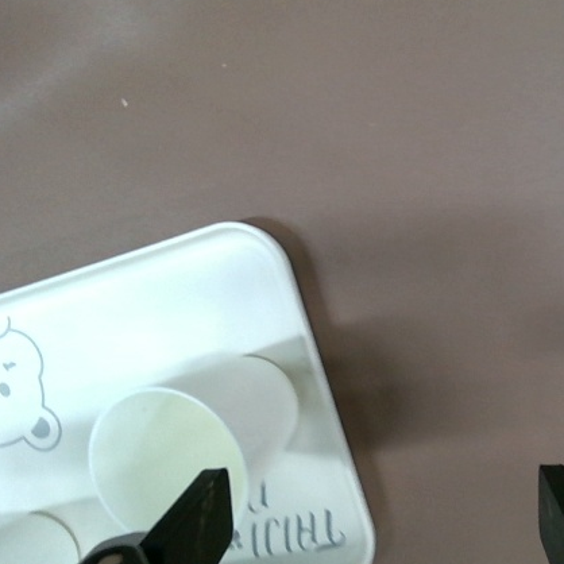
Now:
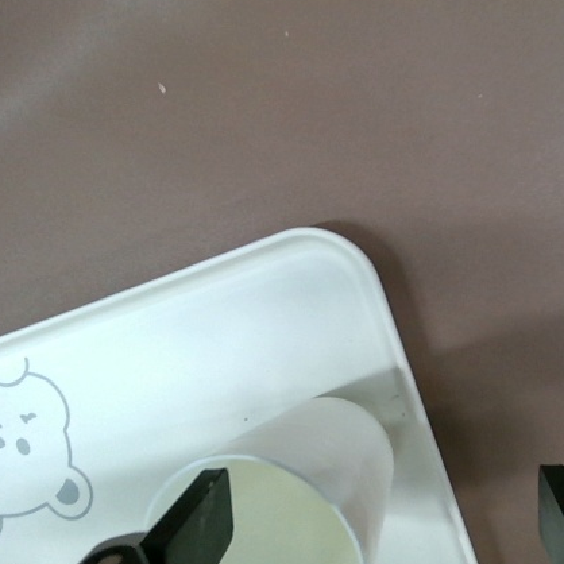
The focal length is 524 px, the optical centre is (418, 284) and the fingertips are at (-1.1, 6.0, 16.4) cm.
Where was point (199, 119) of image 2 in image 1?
[153, 129]
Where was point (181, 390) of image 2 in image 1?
[134, 347]
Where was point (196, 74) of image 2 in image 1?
[151, 93]
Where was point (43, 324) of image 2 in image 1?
[23, 289]
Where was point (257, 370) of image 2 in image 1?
[194, 333]
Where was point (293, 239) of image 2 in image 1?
[223, 230]
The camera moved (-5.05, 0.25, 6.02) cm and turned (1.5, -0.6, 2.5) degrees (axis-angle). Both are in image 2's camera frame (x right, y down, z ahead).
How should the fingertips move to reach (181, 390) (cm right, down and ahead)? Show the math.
Same point in image 1: (134, 347)
Lens distortion: small
Without the rotation = (134, 347) rotated by (-1.5, 0.6, -2.5) degrees = (143, 373)
Parallax in x = 143 - 181 = -38 px
Pixels from centre = 143 - 418 = -275 px
Depth = (focal length × move right - pixels from centre × move ahead) / parallax = (524 × (-5.05) - (-275) × 6.02) / (-38) = (-2646.2 - (-1655.5)) / (-38) = -990.7 / (-38) = 26.1 cm
Right of the camera ≈ -11.9 cm
Down from the camera ≈ 5.4 cm
Offset = (right, down, depth) - fingertips = (-11.9, 5.4, 26.1) - (-1.1, 6.0, 16.4) = (-10.8, -0.6, 9.7) cm
Between the fingers? no
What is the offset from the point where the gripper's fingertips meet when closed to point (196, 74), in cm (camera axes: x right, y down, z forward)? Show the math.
Same point in image 1: (151, 93)
Lens distortion: small
Without the rotation = (151, 93) rotated by (-1.5, 0.6, -2.5) degrees = (153, 121)
Parallax in y = 121 - 74 = 47 px
Pixels from centre = 121 - 284 = -163 px
Depth = (focal length × move down - pixels from centre × move ahead) / parallax = (524 × 0.25 - (-163) × 6.02) / 47 = (131 - (-981.26)) / 47 = 1112.26 / 47 = 23.7 cm
Right of the camera = (x - centre x) × depth / focal length = (196 - 418) × 23.7 / 524 = -10.0 cm
Down from the camera = (y - centre y) × depth / focal length = (74 - 284) × 23.7 / 524 = -9.5 cm
Offset = (right, down, depth) - fingertips = (-10.0, -9.5, 23.7) - (-1.1, 6.0, 16.4) = (-8.9, -15.5, 7.3) cm
Between the fingers? no
